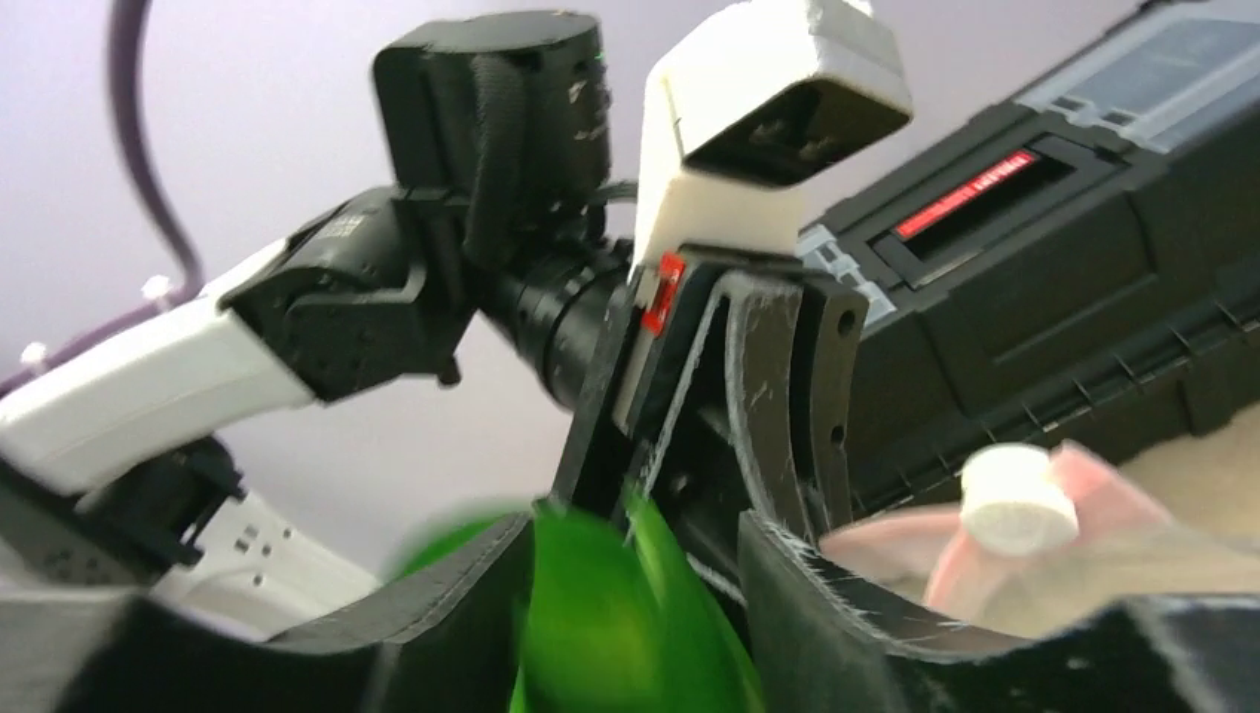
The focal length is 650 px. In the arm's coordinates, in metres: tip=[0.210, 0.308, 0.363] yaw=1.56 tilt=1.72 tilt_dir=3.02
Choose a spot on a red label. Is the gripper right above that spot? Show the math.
Red label: pixel (1017, 162)
Where the gripper would land: (719, 612)
Offset right in the picture ≈ 0.202 m
Offset up in the picture ≈ 0.297 m
Picture right, in the arm's axes = (cos(yaw), sin(yaw)) = (cos(1.56), sin(1.56)) = (0.011, 1.000)
Picture up, in the arm's axes = (-sin(yaw), cos(yaw)) = (-1.000, 0.011)
Move = offset right × picture right + offset up × picture up = 0.202 × (0.011, 1.000) + 0.297 × (-1.000, 0.011) = (-0.295, 0.205) m
Target = tip + move = (0.210, 0.308) + (-0.295, 0.205) = (-0.085, 0.513) m
Distance to move = √((-0.295)² + 0.205²) = 0.359 m
Lined up (within 0.02 m)? 0.359 ≥ 0.02, so no
